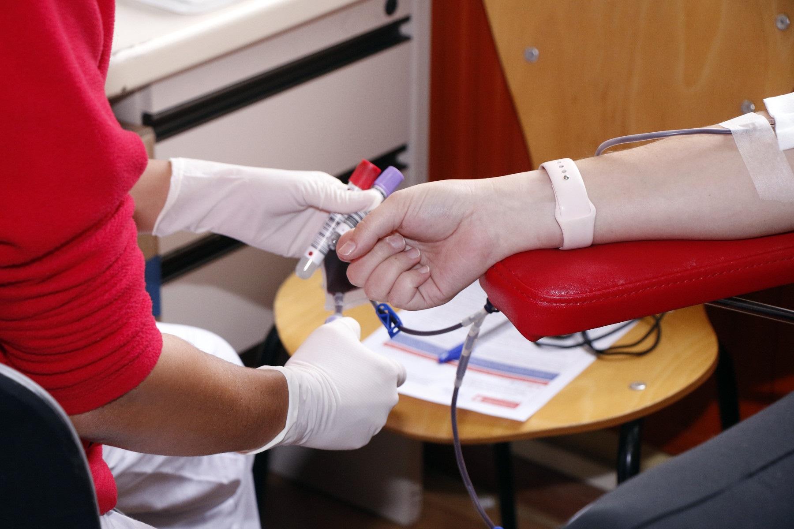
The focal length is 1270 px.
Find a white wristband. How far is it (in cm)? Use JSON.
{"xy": [571, 204], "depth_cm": 92.7}
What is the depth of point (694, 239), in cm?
91.7
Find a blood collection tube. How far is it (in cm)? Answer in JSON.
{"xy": [333, 221], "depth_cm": 111.4}
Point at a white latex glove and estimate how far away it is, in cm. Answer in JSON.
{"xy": [255, 204], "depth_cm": 118.5}
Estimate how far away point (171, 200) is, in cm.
117.5
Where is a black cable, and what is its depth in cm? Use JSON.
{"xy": [615, 348], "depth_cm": 126.0}
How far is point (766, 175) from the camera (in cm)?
91.9
